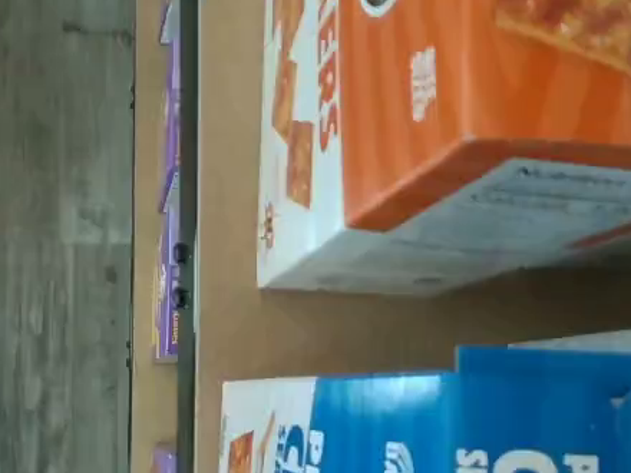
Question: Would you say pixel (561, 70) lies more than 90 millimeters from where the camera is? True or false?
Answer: True

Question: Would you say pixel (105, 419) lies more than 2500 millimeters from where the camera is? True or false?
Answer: False

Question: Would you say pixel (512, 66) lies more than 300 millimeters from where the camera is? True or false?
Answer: False

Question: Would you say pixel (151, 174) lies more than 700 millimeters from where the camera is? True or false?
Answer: True

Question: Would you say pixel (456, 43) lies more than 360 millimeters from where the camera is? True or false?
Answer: False

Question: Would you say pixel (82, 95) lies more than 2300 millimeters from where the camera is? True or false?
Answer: False

